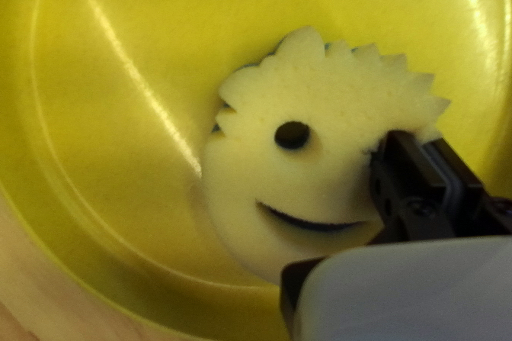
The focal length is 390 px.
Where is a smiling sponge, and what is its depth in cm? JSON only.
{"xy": [316, 102], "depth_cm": 14.5}
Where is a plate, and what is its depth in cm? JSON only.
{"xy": [108, 36], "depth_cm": 17.6}
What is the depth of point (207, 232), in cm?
20.0
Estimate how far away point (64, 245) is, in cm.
18.6
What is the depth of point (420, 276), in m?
0.07
